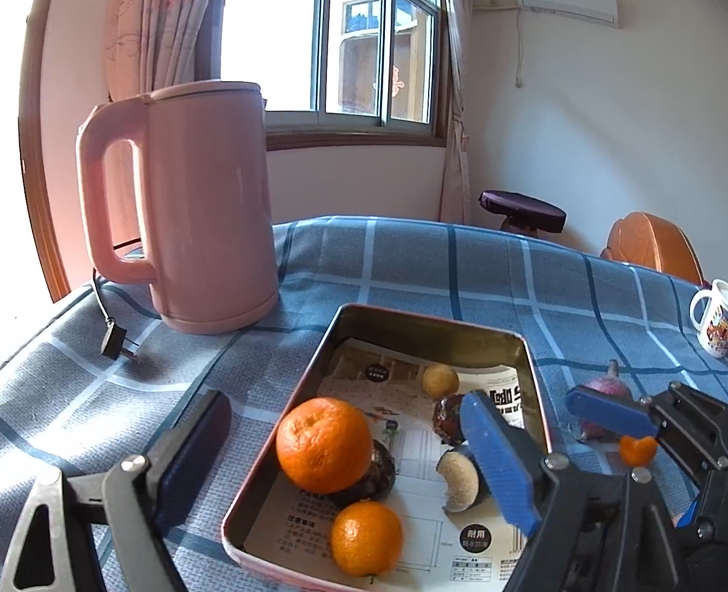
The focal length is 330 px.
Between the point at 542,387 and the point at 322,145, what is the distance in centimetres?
128.9

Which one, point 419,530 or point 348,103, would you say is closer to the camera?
point 419,530

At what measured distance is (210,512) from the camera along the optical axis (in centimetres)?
14.2

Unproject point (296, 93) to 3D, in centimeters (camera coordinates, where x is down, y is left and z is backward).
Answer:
(-85.6, 27.1, -118.7)

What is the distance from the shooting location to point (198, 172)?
0.757 ft

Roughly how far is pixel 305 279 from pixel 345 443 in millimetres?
271

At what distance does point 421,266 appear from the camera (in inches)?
15.44

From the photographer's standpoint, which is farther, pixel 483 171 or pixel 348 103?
pixel 483 171

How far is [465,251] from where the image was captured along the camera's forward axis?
397 mm

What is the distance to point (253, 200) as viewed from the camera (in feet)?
0.924

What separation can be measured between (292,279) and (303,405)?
252mm

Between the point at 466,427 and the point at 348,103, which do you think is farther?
the point at 348,103

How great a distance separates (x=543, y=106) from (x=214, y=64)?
2199mm

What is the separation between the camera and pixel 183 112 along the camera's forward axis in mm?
199

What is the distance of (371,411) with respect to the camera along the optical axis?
22.2 cm

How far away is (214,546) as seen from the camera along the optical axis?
12.4cm

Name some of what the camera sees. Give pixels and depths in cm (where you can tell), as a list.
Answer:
- blue checked cloth (83, 394): 18.7 cm
- pink kettle (202, 206): 24.5 cm
- white mug (720, 317)
- metal tray (429, 325): 25.3 cm
- small yellow fruit (440, 381): 22.4 cm

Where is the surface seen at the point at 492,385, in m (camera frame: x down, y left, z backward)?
(0.071, -0.103, -0.243)
